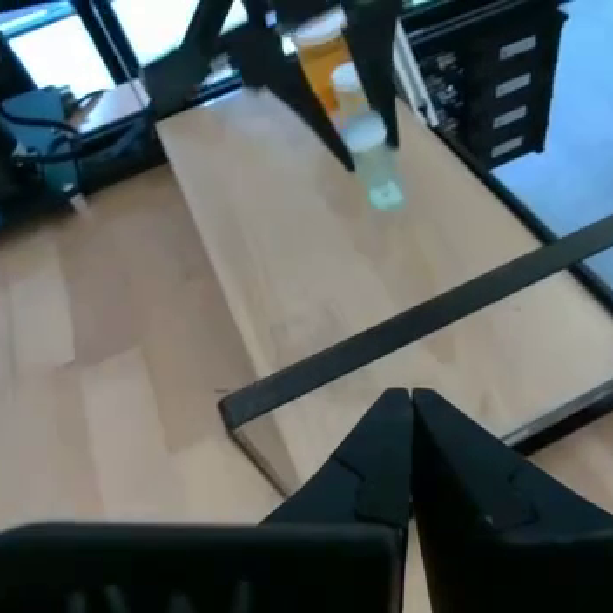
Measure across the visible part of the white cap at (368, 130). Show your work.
Real size ≈ 2.4 cm
Endpoints: (345, 142), (384, 123)
Apparent size = √((384 - 345)² + (142 - 123)²) = 43 px
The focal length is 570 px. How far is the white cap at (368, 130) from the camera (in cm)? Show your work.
Distance from the camera = focal length × real size / apparent size = 570 × 2.4 / 43 = 31.8 cm
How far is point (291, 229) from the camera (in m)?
0.403
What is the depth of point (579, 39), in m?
2.076
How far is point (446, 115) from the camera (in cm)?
67.7
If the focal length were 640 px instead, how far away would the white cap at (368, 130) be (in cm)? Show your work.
Distance from the camera = focal length × real size / apparent size = 640 × 2.4 / 43 = 35.7 cm
